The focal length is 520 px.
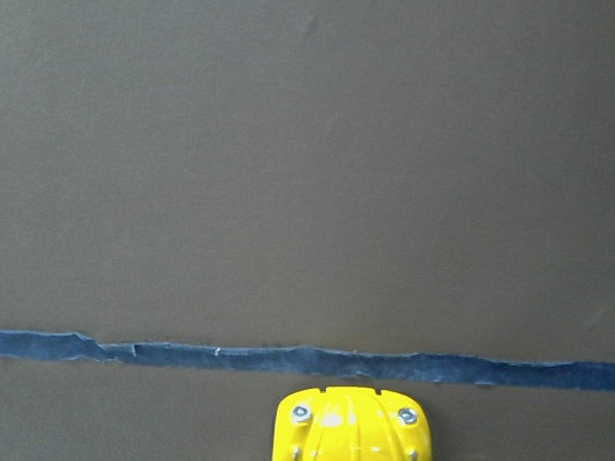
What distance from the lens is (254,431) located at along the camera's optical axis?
0.547 ft

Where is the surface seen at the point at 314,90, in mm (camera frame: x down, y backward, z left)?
(-44, -164, -2)

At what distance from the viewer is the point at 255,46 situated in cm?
16.3

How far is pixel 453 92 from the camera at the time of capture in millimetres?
166

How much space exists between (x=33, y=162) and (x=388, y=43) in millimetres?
117

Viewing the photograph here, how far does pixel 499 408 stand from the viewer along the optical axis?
0.169 m

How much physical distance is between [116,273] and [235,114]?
63mm

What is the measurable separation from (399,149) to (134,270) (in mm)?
93

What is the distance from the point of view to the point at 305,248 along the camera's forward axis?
0.543 ft

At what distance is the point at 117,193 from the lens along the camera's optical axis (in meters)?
0.163

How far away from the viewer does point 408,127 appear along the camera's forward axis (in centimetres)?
16.6

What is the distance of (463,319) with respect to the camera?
16.8cm

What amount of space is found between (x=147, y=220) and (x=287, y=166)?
1.87 inches

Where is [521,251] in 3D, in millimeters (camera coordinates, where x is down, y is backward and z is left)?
(7, -168, -70)

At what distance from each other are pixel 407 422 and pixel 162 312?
3.23 inches

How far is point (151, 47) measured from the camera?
0.163 meters

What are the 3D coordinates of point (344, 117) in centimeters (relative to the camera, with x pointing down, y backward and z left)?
(-3.6, -16.5, -1.2)
